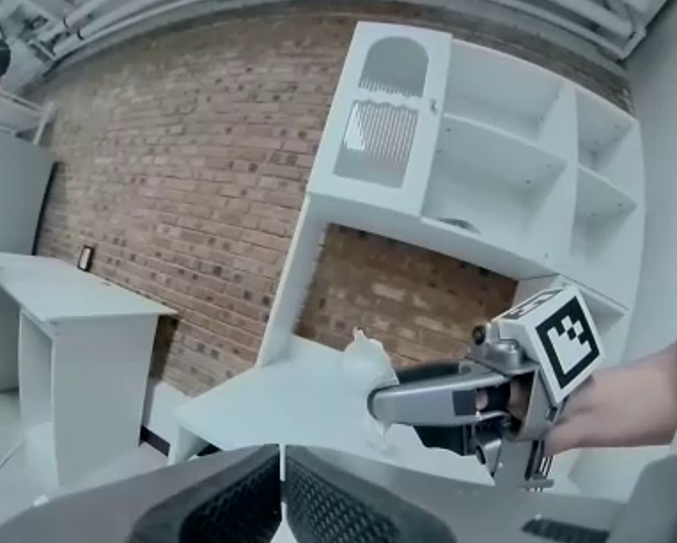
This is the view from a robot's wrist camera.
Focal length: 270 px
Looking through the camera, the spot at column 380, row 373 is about 196mm away.
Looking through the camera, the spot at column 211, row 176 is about 1129mm away.
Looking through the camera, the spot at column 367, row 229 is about 924mm away.
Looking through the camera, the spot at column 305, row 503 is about 72mm away.
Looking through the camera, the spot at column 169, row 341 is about 1074mm away.
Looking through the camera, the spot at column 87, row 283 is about 971mm away.
